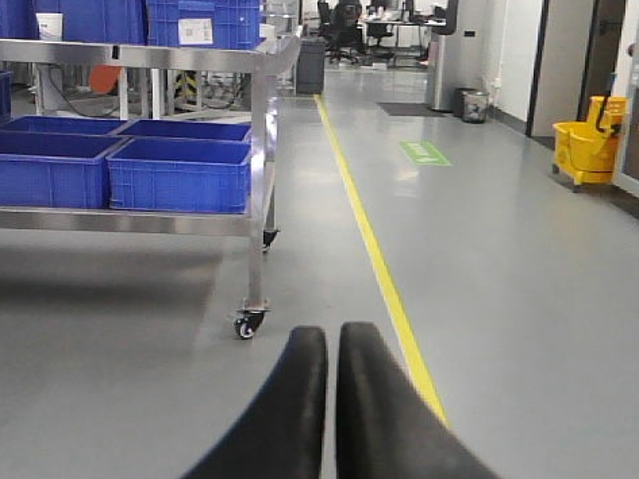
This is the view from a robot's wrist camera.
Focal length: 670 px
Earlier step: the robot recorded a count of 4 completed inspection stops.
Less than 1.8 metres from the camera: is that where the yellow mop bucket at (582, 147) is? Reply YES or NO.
NO
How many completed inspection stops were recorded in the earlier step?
4 inspection stops
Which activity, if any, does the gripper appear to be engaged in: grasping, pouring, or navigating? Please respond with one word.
Navigating
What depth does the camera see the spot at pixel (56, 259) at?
2.59 metres
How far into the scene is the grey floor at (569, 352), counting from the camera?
2.09 metres
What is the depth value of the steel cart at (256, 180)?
1.93 metres
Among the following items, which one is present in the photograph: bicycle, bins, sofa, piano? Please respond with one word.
Bins
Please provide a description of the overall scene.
The photograph shows an indoor workspace with a smooth grey floor and a yellow line running into the distance. A wheeled metal rack holding blue containers stands on the left, and a yellow wheeled bucket is visible on the right. Two dark, blurred gripper fingers appear at the bottom of the view.
